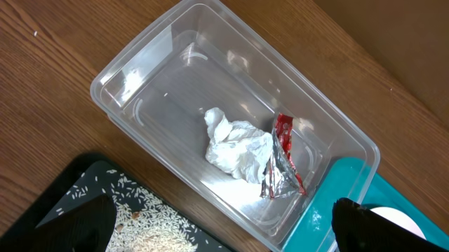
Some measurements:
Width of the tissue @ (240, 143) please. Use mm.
About 89 mm

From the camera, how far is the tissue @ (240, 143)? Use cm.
About 31.6 cm

